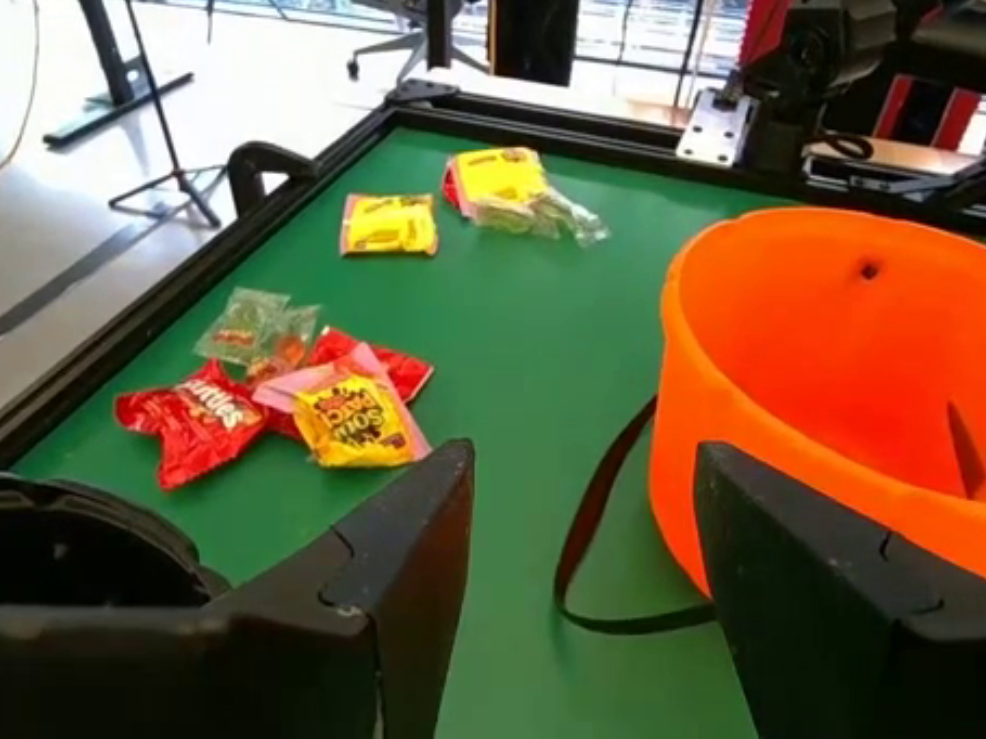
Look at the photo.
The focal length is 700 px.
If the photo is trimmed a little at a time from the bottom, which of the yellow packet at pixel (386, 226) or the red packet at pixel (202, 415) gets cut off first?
the red packet

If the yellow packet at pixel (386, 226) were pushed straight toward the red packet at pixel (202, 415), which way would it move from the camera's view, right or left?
left

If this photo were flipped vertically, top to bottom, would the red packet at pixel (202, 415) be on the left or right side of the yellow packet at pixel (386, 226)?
left

